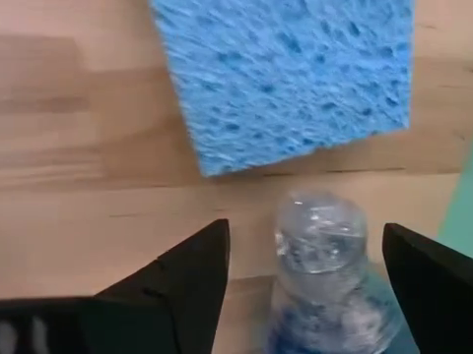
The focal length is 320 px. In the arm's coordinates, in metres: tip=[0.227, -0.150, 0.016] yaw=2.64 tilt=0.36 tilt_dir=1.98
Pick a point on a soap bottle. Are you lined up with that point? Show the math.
Soap bottle: pixel (320, 258)
Going straight down, the gripper lands at: (311, 235)
Gap right in the image ≈ 0.001 m
Gap up in the image ≈ -0.003 m
Image right, in the arm's axes = (cos(yaw), sin(yaw)) = (cos(2.64), sin(2.64)) = (-0.877, 0.481)
Image up, in the arm's axes = (-sin(yaw), cos(yaw)) = (-0.481, -0.877)
Move = gap right * image right + gap up * image up = 0.001 * (-0.877, 0.481) + (-0.003) * (-0.481, -0.877) = (0.001, 0.003) m
Target = tip + move = (0.227, -0.150) + (0.001, 0.003) = (0.228, -0.147) m
Length of the move = sqrt(0.001^2 + 0.003^2) = 0.003 m
Lined up (within 0.02 m)? 0.003 < 0.02, so yes
